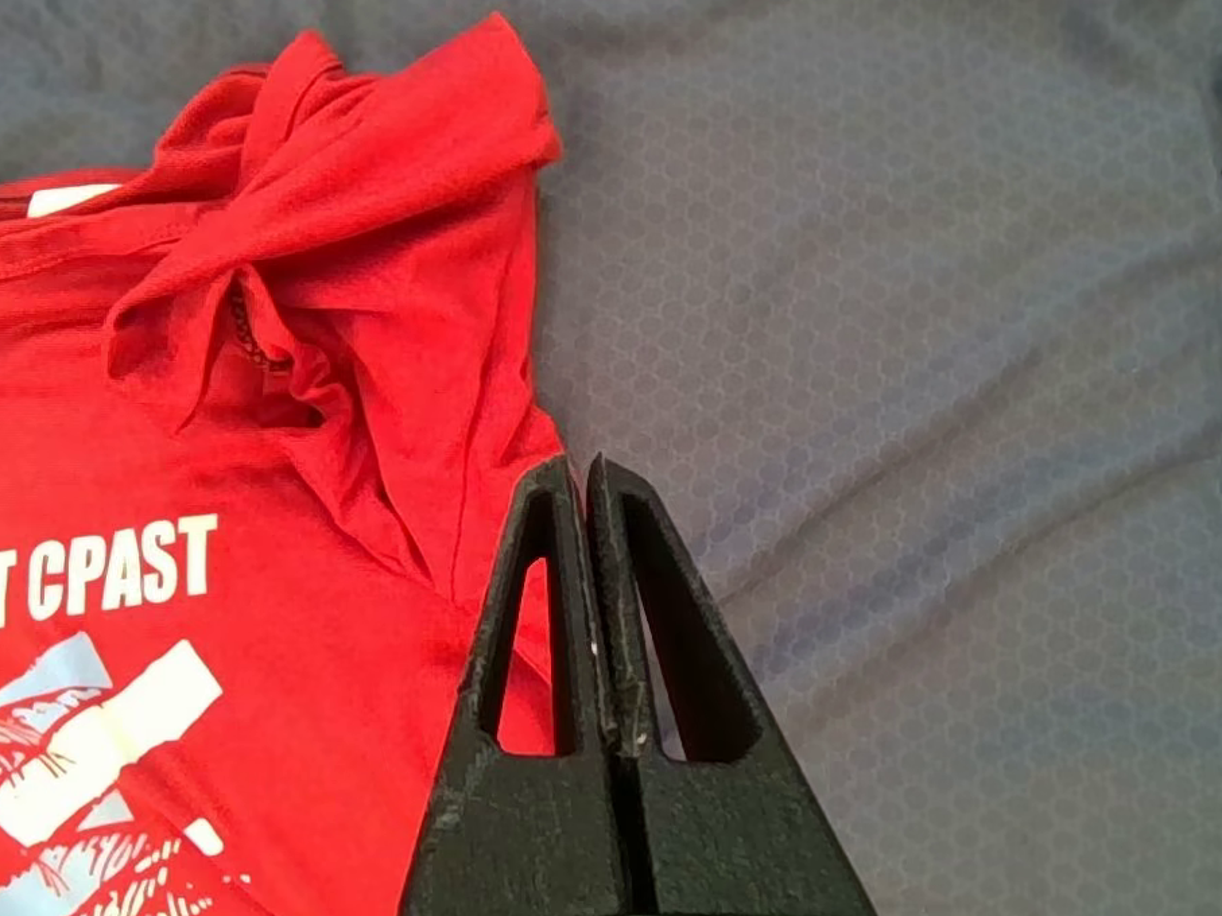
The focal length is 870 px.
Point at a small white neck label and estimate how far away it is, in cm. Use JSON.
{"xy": [70, 198], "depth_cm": 28.5}
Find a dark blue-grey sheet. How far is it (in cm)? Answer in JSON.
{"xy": [992, 402], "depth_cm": 24.4}
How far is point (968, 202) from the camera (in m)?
0.252
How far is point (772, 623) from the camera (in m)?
0.247
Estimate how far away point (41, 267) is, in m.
0.282
